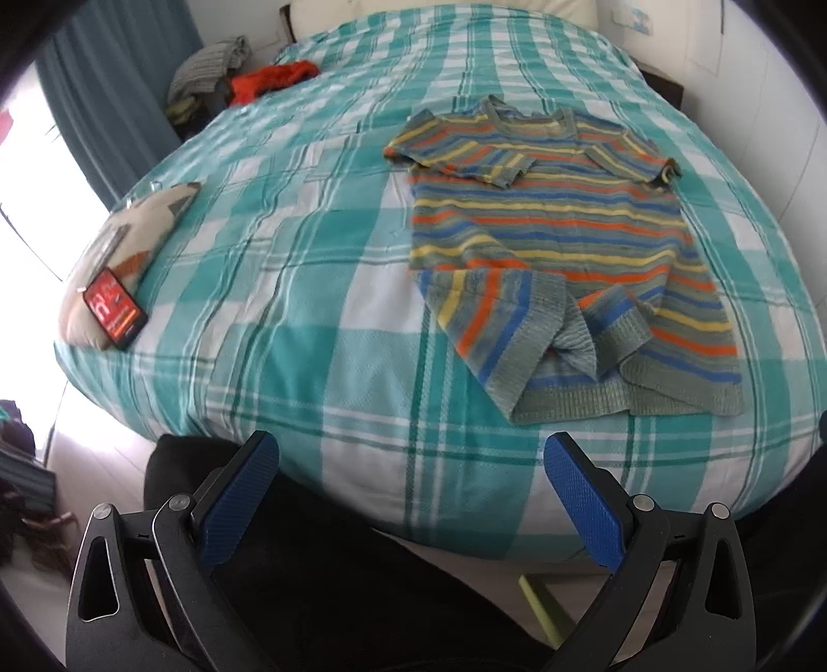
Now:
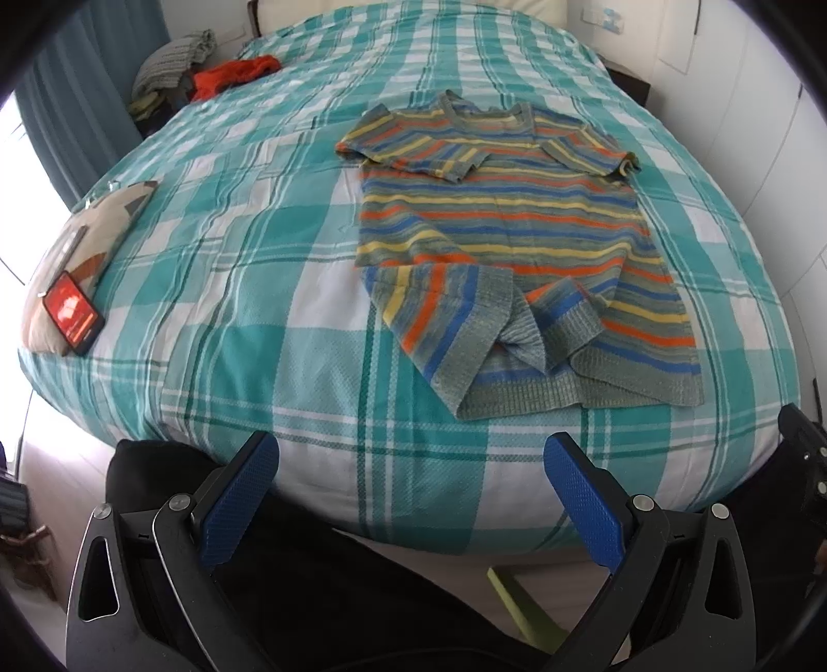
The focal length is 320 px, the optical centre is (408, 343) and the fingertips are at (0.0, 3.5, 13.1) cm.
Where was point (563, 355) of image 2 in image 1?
[613, 362]
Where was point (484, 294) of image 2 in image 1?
[538, 299]
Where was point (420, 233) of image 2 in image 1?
[473, 238]
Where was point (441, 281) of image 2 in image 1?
[496, 286]
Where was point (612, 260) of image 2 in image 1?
[658, 268]
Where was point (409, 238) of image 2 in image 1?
[462, 242]
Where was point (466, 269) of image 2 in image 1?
[520, 274]
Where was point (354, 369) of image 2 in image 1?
[408, 371]
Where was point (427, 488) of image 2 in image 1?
[475, 491]
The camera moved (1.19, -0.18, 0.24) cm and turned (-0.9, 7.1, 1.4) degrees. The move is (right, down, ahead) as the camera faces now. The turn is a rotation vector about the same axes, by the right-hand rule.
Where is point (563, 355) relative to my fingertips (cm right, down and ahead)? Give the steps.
Match in image 1: (613, 362)
Lens distortion: too large to triangulate
Depth ≈ 22.3 cm
Right of the camera ≈ 11.7 cm
Down from the camera ≈ 0.9 cm
Offset = (right, down, depth) − fingertips = (11.7, 0.9, 22.3) − (0.0, 3.5, 13.1) = (11.7, -2.6, 9.2) cm
Would closing now pinch that exact spot? no
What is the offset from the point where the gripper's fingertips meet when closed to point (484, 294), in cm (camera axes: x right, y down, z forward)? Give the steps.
Match in image 1: (538, 299)
Lens distortion: small
With the camera's turn undone = (538, 299) rotated by (0.9, -7.1, -1.4) degrees = (493, 293)
Parallax in x = 493 − 484 = 9 px, too small to triangulate
Depth ≈ 23.3 cm
Right of the camera ≈ 5.7 cm
Down from the camera ≈ -3.7 cm
Offset = (right, down, depth) − fingertips = (5.7, -3.7, 23.3) − (0.0, 3.5, 13.1) = (5.7, -7.2, 10.2) cm
Would closing now pinch that exact spot? no
